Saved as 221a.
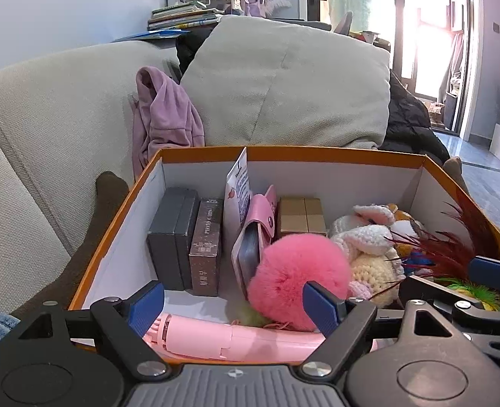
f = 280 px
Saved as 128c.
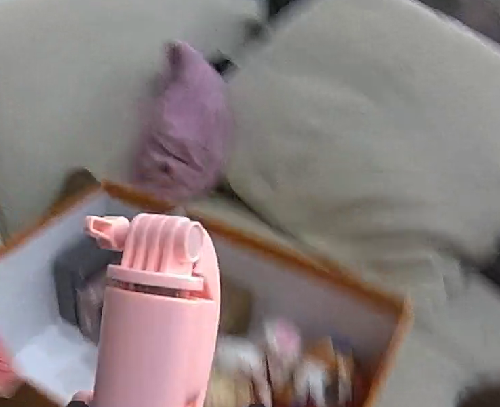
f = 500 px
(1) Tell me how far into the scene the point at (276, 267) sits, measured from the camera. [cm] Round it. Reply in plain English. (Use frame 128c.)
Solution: 39 cm, roughly.
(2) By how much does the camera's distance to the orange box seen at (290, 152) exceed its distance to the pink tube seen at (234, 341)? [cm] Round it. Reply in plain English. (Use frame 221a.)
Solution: 9 cm more distance.
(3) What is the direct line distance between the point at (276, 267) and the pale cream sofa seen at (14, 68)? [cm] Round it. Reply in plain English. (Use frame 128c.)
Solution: They're about 38 cm apart.
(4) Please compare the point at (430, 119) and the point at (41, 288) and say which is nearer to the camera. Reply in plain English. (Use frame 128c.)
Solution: Pretty sure it's the point at (41, 288).
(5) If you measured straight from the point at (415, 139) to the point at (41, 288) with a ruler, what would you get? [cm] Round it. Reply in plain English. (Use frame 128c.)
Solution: About 42 cm apart.
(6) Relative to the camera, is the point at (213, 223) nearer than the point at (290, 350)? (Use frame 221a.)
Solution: no
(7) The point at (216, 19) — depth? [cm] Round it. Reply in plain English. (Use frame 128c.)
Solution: The camera is 78 cm from the point at (216, 19).
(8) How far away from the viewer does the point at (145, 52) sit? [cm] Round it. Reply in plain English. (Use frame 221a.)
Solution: Roughly 56 cm.
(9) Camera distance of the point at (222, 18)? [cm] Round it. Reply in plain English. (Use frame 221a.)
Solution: Looks like 57 cm.
